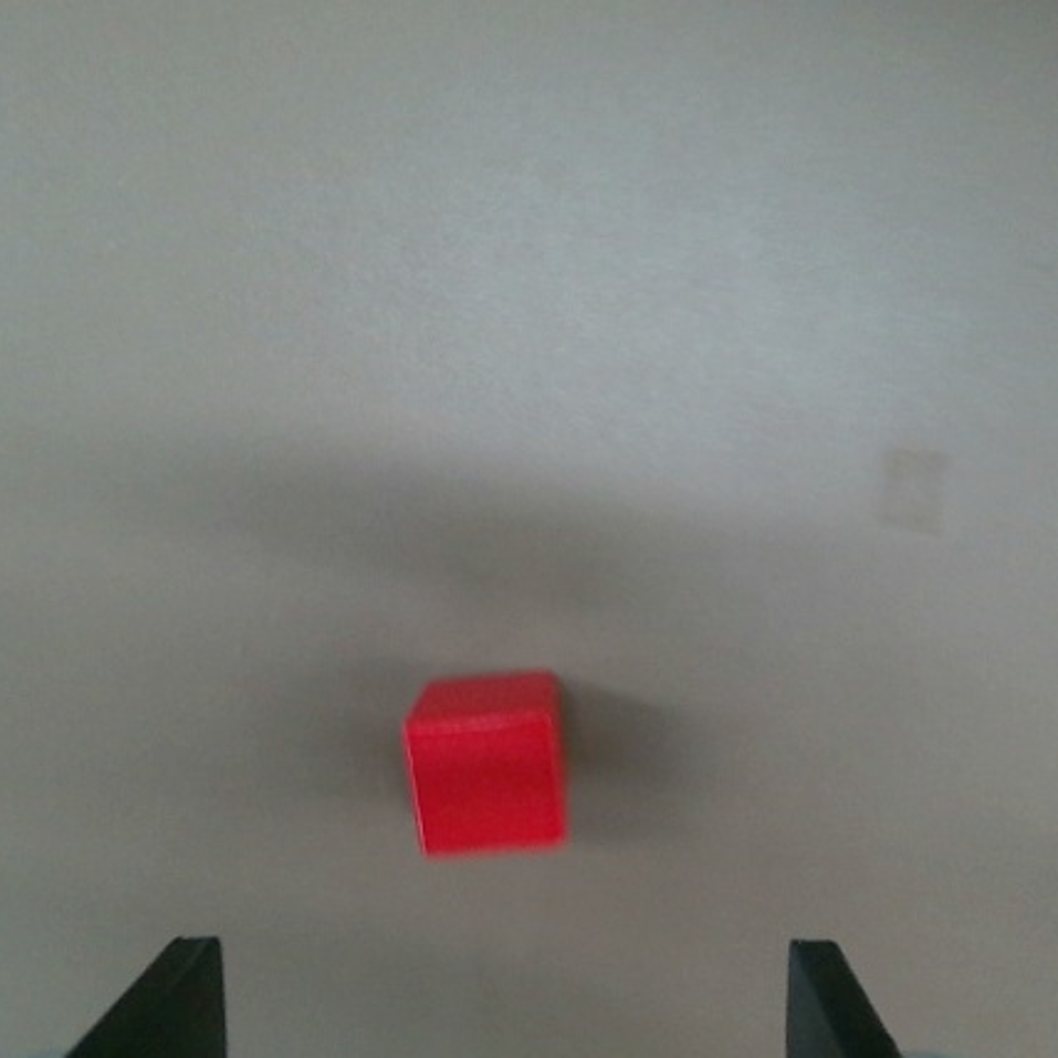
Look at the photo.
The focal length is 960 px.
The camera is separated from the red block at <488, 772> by 30.8cm.
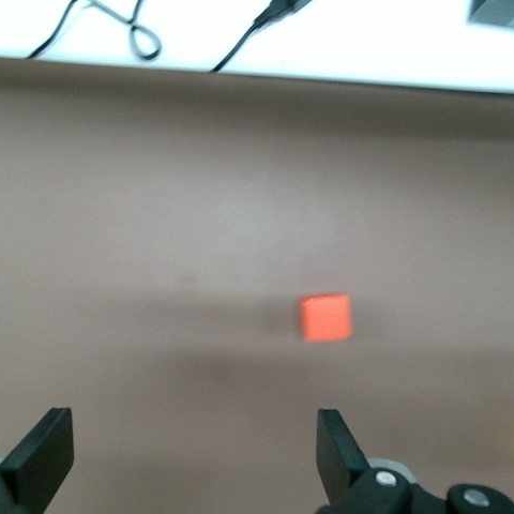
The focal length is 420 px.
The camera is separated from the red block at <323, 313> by 48.6cm.
